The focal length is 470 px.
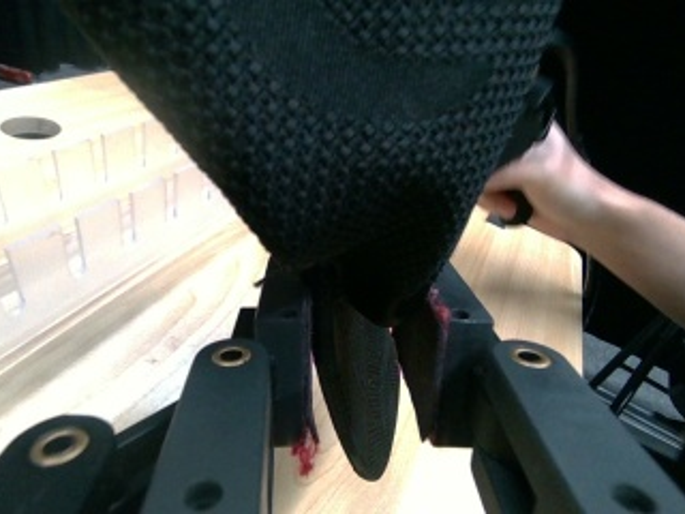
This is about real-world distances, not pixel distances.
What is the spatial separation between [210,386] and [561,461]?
4.4 cm

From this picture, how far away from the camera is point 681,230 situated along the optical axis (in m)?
0.385

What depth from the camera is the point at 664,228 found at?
0.380 m

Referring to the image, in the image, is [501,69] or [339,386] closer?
[501,69]

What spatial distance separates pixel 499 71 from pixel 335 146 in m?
0.024

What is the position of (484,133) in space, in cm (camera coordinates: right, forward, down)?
(2.0, 6.6, -1.7)

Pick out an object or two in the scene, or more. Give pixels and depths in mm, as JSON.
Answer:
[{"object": "knit fabric", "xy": [337, 140], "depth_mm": 59}]

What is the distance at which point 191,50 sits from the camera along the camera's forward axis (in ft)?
0.162

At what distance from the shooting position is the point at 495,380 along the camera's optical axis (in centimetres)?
7.1

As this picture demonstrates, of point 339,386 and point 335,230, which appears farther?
point 339,386

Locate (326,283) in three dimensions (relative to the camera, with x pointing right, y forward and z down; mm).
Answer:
(-3, 91, 5)

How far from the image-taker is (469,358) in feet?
0.259

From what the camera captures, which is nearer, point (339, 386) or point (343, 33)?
point (343, 33)

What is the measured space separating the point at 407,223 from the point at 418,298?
20 mm

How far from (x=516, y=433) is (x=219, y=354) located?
43 millimetres

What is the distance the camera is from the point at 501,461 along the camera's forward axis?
0.232 feet

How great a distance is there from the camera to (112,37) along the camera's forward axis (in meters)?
0.049

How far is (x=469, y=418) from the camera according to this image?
0.081m
